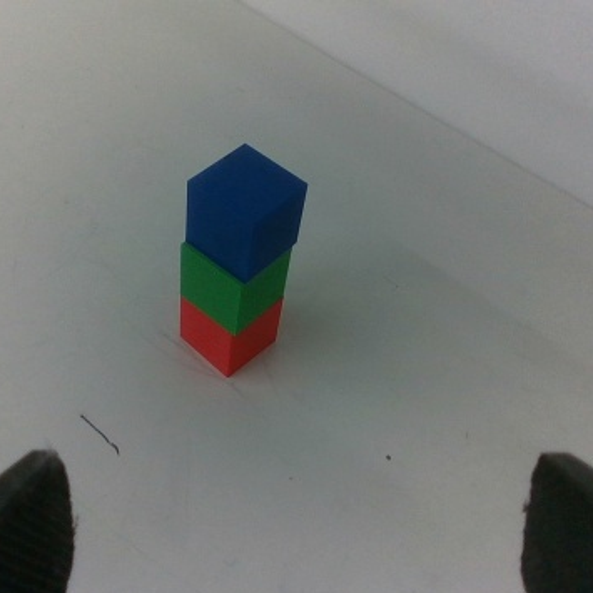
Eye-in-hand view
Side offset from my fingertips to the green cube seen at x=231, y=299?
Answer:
2.7 centimeters left
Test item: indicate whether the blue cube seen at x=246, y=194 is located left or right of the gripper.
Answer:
left
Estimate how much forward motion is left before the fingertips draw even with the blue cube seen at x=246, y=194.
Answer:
31.0 centimeters
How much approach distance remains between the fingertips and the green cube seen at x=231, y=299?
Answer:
33.6 centimeters
